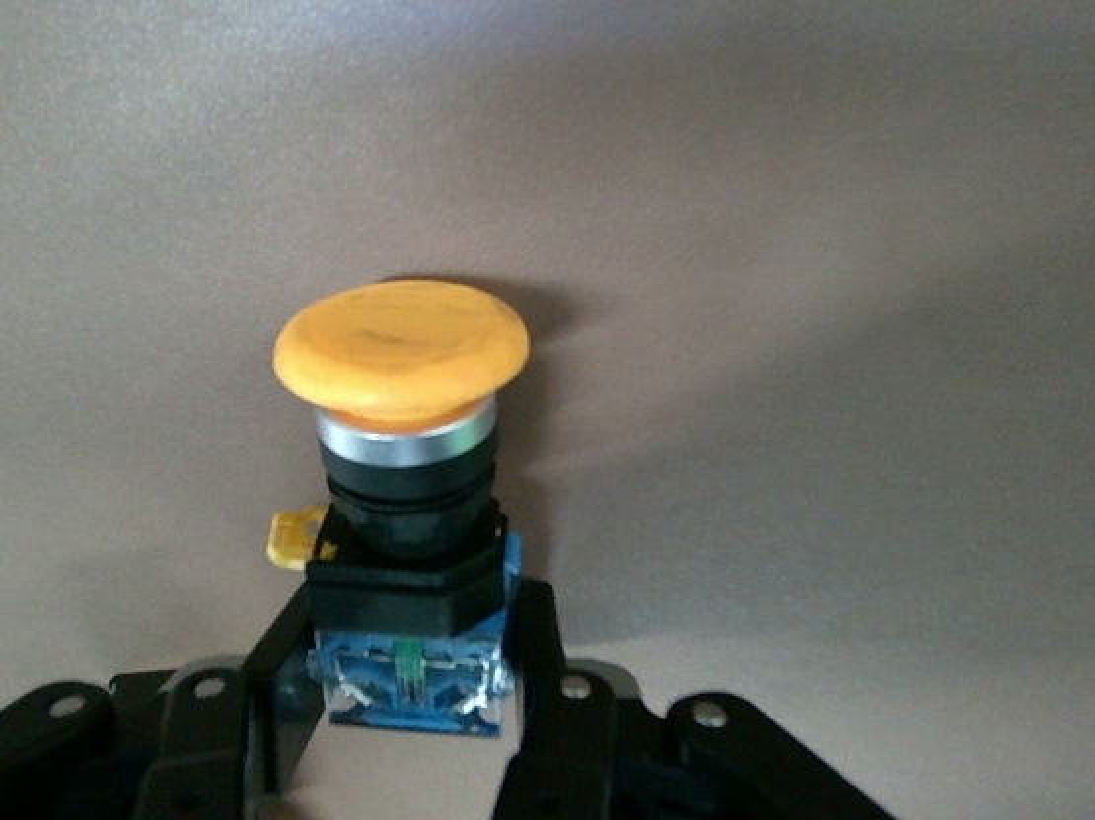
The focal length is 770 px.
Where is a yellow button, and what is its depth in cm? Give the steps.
Pixel: (397, 355)
Edges: (275, 355), (527, 355)
Size in the image = 527 - 275 = 252 px
Actual size: about 3.7 cm
Distance from the camera = focal length * actual size / size in the image = 770 * 3.7 / 252 = 11.3 cm
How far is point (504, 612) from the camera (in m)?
0.13
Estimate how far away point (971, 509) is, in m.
0.14
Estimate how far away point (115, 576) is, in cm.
18.0
